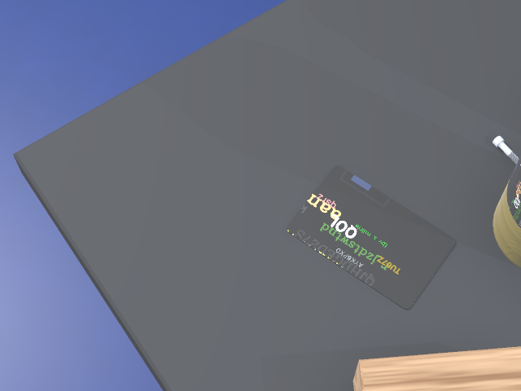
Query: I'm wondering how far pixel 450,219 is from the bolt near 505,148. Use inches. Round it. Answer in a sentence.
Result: It comes to 2 inches.
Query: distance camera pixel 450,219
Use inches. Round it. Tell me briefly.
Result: 25 inches.
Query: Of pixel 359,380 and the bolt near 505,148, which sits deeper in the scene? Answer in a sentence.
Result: The bolt near 505,148 is the more distant one.
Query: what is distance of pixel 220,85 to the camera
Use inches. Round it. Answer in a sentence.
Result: The camera is 26 inches from pixel 220,85.
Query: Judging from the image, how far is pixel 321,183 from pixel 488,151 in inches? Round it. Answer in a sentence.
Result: That's roughly 4 inches.
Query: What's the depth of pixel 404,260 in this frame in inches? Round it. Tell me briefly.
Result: About 24 inches from the camera.
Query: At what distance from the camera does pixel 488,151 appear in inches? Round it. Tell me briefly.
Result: Around 25 inches.
